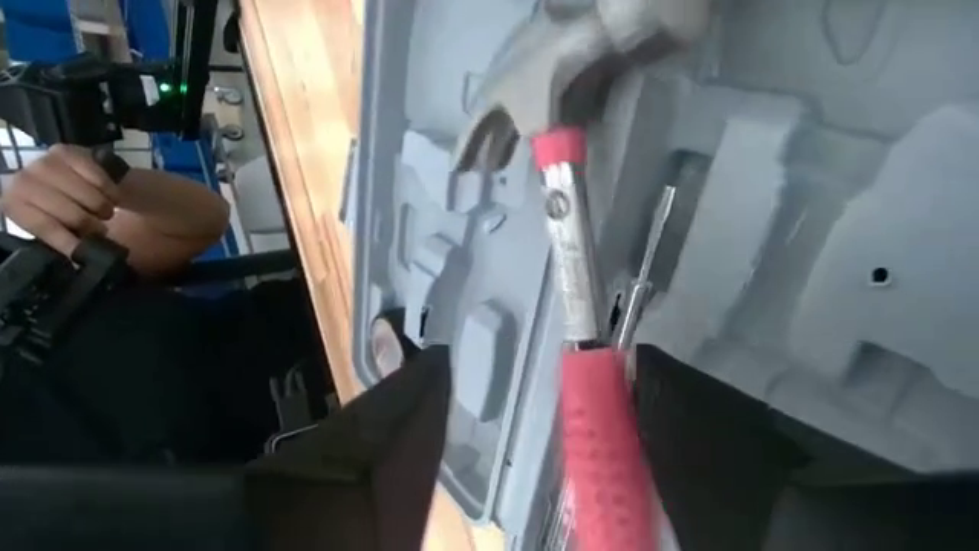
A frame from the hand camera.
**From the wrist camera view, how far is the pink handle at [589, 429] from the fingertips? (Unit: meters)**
0.017

